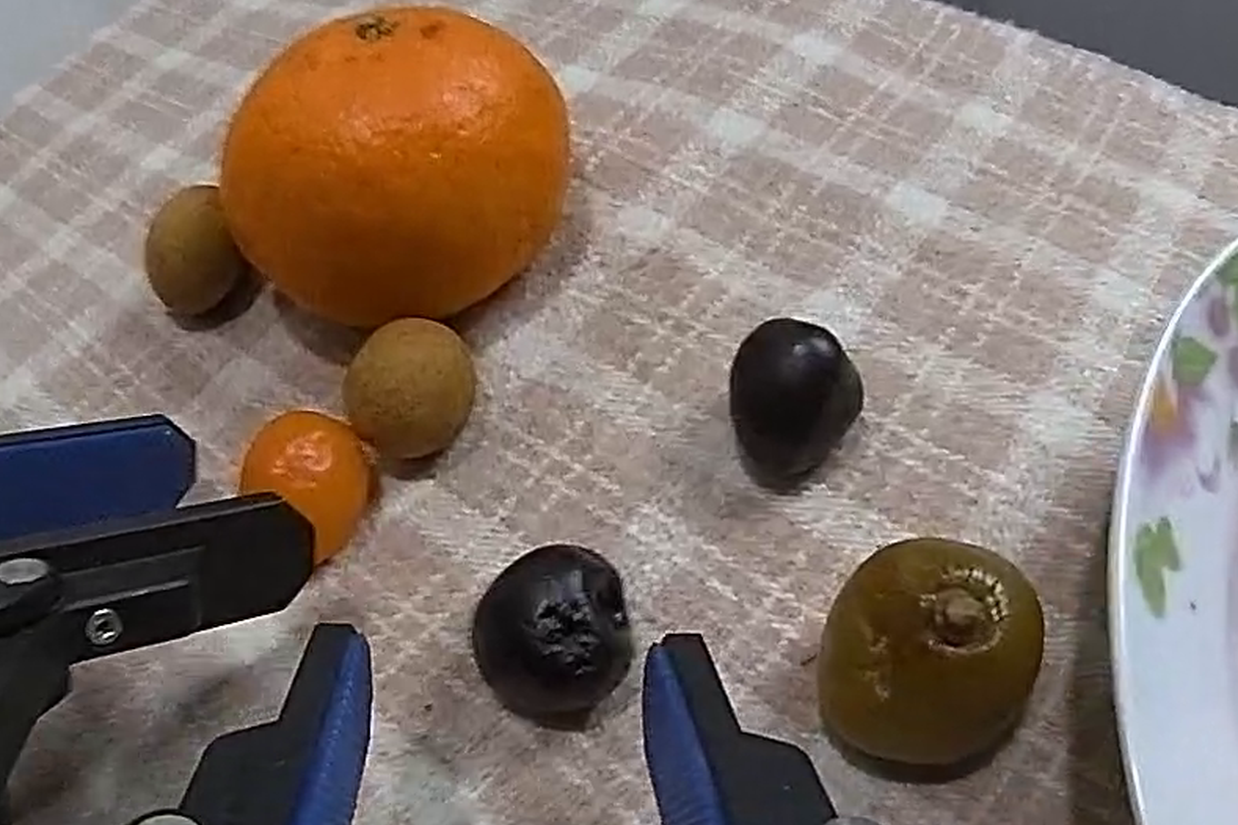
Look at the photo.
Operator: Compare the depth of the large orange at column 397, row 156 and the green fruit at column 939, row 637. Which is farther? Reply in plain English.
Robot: Probably the large orange.
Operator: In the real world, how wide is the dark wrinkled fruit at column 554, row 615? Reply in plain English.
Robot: About 2.4 cm across.
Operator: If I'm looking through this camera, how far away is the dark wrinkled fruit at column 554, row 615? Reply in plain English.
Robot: Close to 13.8 cm.
